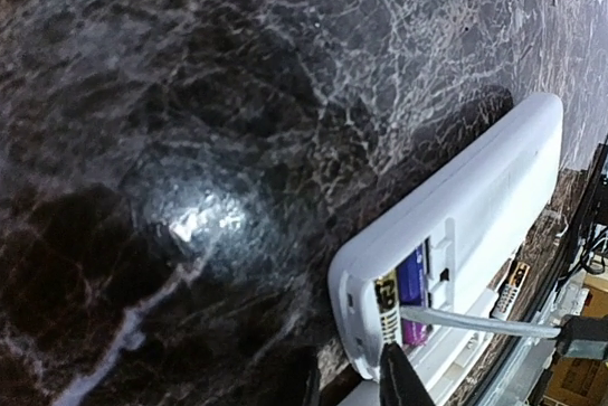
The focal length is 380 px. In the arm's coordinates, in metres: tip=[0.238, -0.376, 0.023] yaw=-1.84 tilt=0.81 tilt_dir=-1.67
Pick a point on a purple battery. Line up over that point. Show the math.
Purple battery: at (410, 272)
Going straight down, the gripper lands at: (327, 344)
Offset right in the picture ≈ 0.018 m
Offset up in the picture ≈ 0.022 m
Picture right, in the arm's axes = (cos(yaw), sin(yaw)) = (cos(-1.84), sin(-1.84)) = (-0.266, -0.964)
Picture up, in the arm's axes = (-sin(yaw), cos(yaw)) = (0.964, -0.266)
Move = offset right × picture right + offset up × picture up = 0.018 × (-0.266, -0.964) + 0.022 × (0.964, -0.266) = (0.016, -0.023) m
Target = tip + move = (0.238, -0.376) + (0.016, -0.023) = (0.254, -0.399) m
Distance to move = √(0.016² + (-0.023)²) = 0.028 m
Lined up before the move (within 0.02 m)? 0.028 ≥ 0.02, so no
